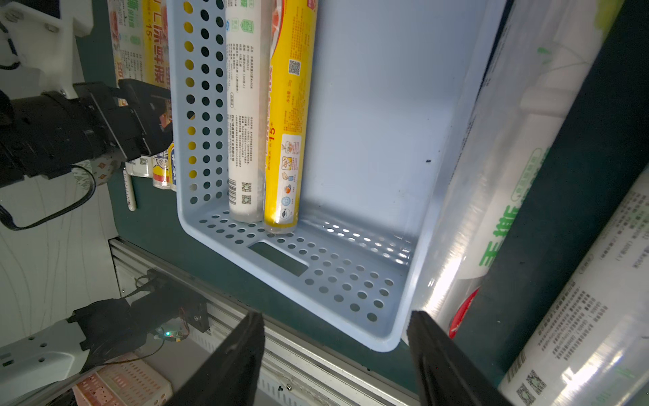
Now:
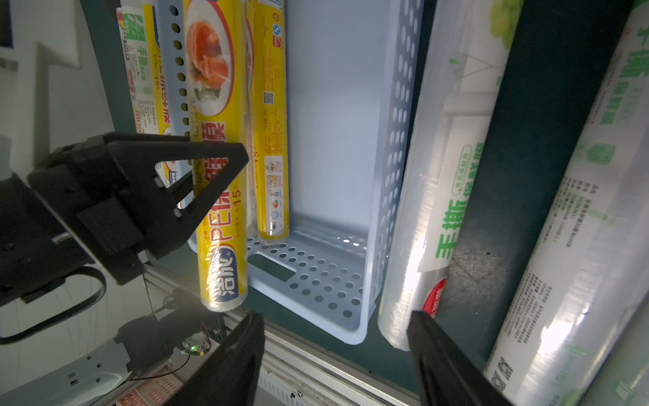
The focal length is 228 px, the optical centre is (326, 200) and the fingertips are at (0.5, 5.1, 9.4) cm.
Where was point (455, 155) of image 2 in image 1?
[523, 157]
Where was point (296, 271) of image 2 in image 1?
[309, 265]
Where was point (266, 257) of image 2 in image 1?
[274, 247]
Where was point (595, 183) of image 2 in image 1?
out of view
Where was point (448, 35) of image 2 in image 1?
[537, 20]
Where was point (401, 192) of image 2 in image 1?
[448, 191]
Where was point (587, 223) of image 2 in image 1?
out of view
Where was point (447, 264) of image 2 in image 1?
[486, 272]
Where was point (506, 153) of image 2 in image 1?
[560, 161]
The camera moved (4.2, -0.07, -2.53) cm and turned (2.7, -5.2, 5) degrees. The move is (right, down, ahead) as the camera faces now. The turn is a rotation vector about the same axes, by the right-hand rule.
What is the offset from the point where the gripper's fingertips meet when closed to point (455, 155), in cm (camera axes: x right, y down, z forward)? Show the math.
In image 1: (523, 157)
Lens distortion: small
With the camera's turn undone = (523, 157) rotated by (-2.7, 5.2, -5) degrees = (555, 146)
Shift in x = 555 − 455 = 100 px
Pixels from centre = 555 − 326 = 229 px
Depth = (focal length × move right − pixels from centre × move ahead) / shift = (228 × 4.2 − 229 × (-2.53)) / 100 = (957.6 − (-579.37)) / 100 = 1536.97 / 100 = 15.4 cm
Right of the camera ≈ 8.7 cm
Down from the camera ≈ -2.8 cm
Offset = (right, down, depth) − fingertips = (8.7, -2.8, 15.4) − (0.5, 5.1, 9.4) = (8.2, -7.9, 6.0) cm
Between the fingers? no
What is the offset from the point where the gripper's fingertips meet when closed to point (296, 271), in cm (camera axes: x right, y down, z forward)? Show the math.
In image 1: (309, 265)
Lens distortion: small
With the camera's turn undone = (309, 265) rotated by (-2.7, 5.2, -5) degrees = (336, 277)
Shift in x = 336 − 296 = 40 px
Pixels from centre = 336 − 326 = 10 px
Depth = (focal length × move right − pixels from centre × move ahead) / shift = (228 × 4.2 − 10 × (-2.53)) / 40 = (957.6 − (-25.3)) / 40 = 982.9 / 40 = 24.6 cm
Right of the camera ≈ -3.3 cm
Down from the camera ≈ 7.2 cm
Offset = (right, down, depth) − fingertips = (-3.3, 7.2, 24.6) − (0.5, 5.1, 9.4) = (-3.8, 2.1, 15.2) cm
Between the fingers? no
